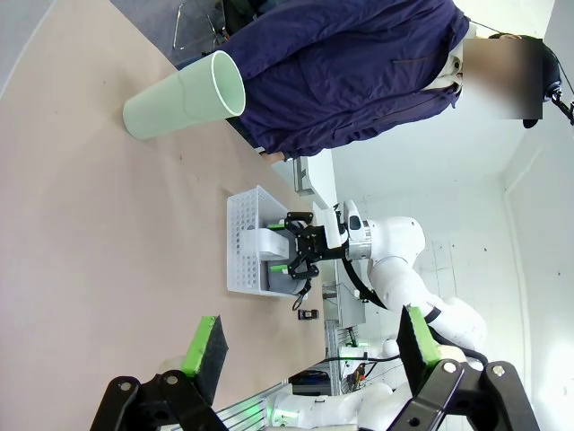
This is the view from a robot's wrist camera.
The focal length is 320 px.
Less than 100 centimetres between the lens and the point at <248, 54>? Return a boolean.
true

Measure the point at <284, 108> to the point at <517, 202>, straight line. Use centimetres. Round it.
Around 327 centimetres.

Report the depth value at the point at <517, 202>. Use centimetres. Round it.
It's roughly 293 centimetres from the lens.

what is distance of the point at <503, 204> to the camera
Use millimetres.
Approximately 3201 millimetres.

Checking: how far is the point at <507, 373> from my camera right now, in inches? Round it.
3 inches or so.

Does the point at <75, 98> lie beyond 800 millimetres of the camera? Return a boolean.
false

